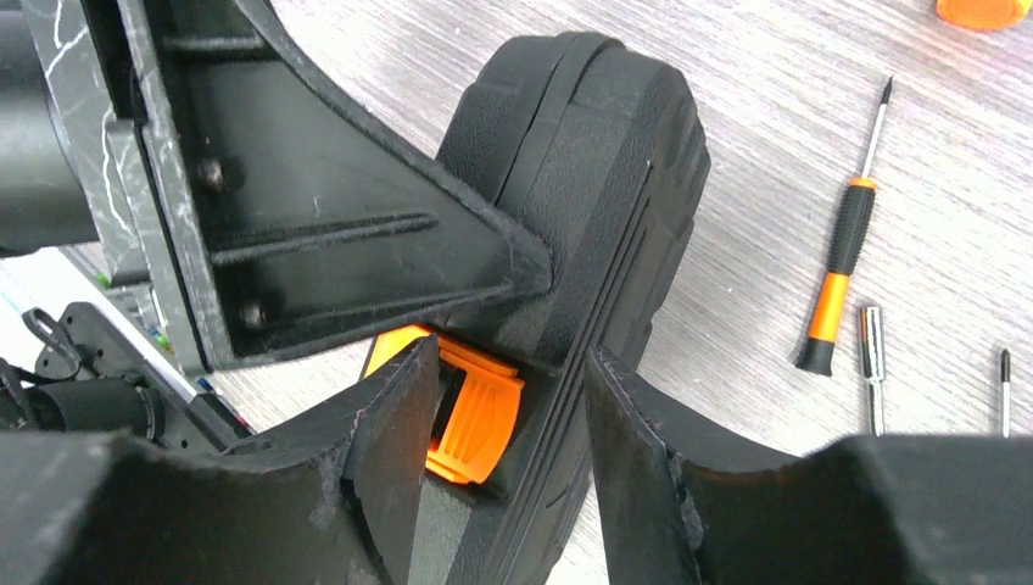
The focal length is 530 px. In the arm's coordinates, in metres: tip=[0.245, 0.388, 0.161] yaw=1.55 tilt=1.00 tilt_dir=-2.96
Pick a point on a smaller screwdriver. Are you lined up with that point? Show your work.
Smaller screwdriver: at (859, 200)
Spot straight below the gripper: (508, 353)
Error right in the picture ≈ 0.128 m
Error up in the picture ≈ 0.069 m
Picture right, in the arm's axes = (cos(yaw), sin(yaw)) = (cos(1.55), sin(1.55)) = (0.021, 1.000)
Picture up, in the arm's axes = (-sin(yaw), cos(yaw)) = (-1.000, 0.021)
Move = error right * picture right + error up * picture up = 0.128 * (0.021, 1.000) + 0.069 * (-1.000, 0.021) = (-0.066, 0.129) m
New position = tip + move = (0.245, 0.388) + (-0.066, 0.129) = (0.179, 0.517) m
Length of the move = sqrt((-0.066)^2 + 0.129^2) = 0.145 m
Lined up (within 0.02 m)? 0.145 >= 0.02, so no
